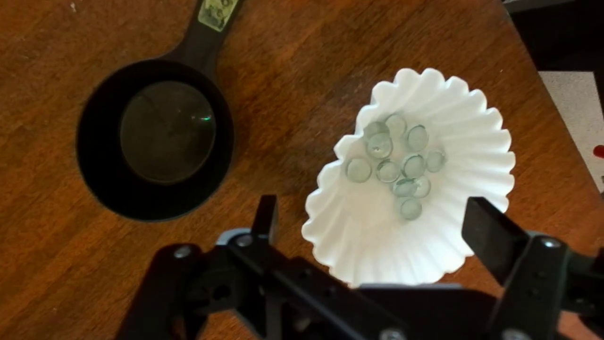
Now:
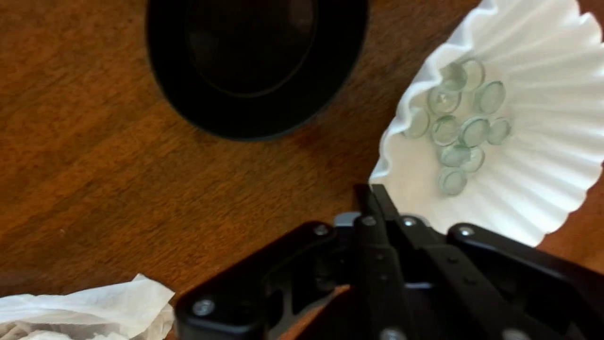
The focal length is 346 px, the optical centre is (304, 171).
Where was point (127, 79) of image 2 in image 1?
[85, 188]
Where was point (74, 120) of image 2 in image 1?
[52, 224]
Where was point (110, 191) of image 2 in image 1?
[86, 272]
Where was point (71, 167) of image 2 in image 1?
[54, 259]
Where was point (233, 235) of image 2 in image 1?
hidden
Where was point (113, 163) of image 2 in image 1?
[85, 250]
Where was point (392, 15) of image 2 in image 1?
[274, 103]
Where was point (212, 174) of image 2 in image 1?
[163, 245]
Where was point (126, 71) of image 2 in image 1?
[83, 183]
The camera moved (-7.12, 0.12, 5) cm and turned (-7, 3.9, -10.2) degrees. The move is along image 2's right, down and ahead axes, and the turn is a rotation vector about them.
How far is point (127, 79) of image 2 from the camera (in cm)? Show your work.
Match in image 1: (85, 188)
Lens distortion: small
Without the rotation = (85, 188) rotated by (7, -3.9, 10.2) degrees = (53, 102)
Disparity in x = 53 - 127 = -74 px
Pixels from centre = 53 - 304 = -251 px
Depth = (focal length * move right - pixels from centre * move ahead) / disparity = (346 * (-7.12) - (-251) * 5) / (-74) = (-2463.52 - (-1255)) / (-74) = -1208.52 / (-74) = 16.3 cm
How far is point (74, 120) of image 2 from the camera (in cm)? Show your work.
Match in image 1: (52, 224)
Lens distortion: small
Without the rotation = (52, 224) rotated by (7, -3.9, 10.2) degrees = (13, 133)
Disparity in x = 13 - 74 = -61 px
Pixels from centre = 13 - 304 = -291 px
Depth = (focal length * move right - pixels from centre * move ahead) / disparity = (346 * (-7.12) - (-291) * 5) / (-61) = (-2463.52 - (-1455)) / (-61) = -1008.52 / (-61) = 16.5 cm
